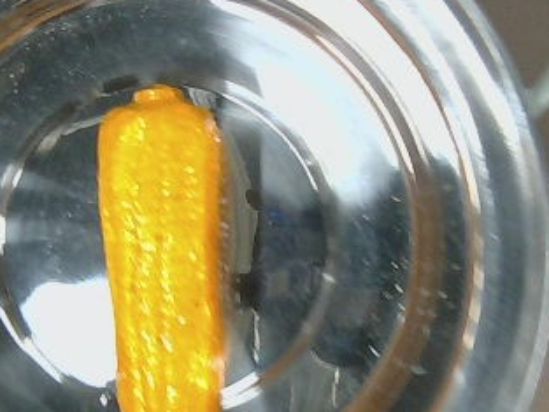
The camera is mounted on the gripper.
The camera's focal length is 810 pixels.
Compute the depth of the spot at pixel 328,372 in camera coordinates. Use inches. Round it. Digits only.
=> 12
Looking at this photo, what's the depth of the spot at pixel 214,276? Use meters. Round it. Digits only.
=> 0.28
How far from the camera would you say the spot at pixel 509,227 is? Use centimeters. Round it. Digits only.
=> 22
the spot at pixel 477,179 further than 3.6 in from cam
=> Yes.
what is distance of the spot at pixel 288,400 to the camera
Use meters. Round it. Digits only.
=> 0.31
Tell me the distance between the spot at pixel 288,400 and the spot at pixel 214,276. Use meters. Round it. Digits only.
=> 0.06
